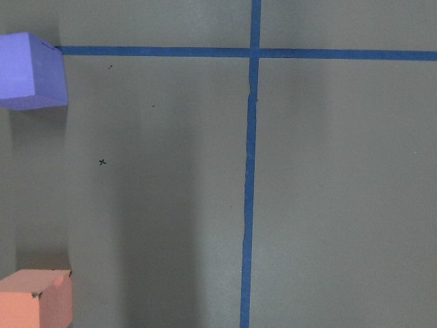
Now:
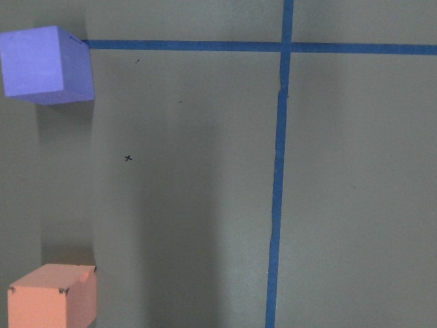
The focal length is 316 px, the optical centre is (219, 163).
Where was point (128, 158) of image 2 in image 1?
[102, 162]
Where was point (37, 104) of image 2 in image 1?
[10, 110]
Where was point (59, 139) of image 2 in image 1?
[32, 144]
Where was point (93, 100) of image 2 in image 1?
[66, 105]
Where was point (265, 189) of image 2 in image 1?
[237, 190]
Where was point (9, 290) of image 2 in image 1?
out of view
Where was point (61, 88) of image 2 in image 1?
[33, 93]
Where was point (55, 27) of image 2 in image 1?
[26, 34]
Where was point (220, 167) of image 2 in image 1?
[193, 169]
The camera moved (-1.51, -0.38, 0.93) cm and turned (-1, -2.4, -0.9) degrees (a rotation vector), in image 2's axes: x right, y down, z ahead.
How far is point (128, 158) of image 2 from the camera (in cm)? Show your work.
In image 1: (102, 162)
Lens distortion: small
Without the rotation = (102, 162) rotated by (1, 2.4, 0.9) degrees = (117, 155)
Parallax in x = 117 - 128 = -11 px
Pixels from centre = 117 - 219 = -102 px
Depth = (focal length * move right - pixels from centre * move ahead) / parallax = (316 * (-1.51) - (-102) * 0.93) / (-11) = (-477.16 - (-94.86)) / (-11) = -382.3 / (-11) = 34.8 cm
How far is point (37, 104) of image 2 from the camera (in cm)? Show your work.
In image 1: (10, 110)
Lens distortion: small
Without the rotation = (10, 110) rotated by (1, 2.4, 0.9) degrees = (29, 103)
Parallax in x = 29 - 37 = -8 px, too small to triangulate
Depth ≈ 35.4 cm
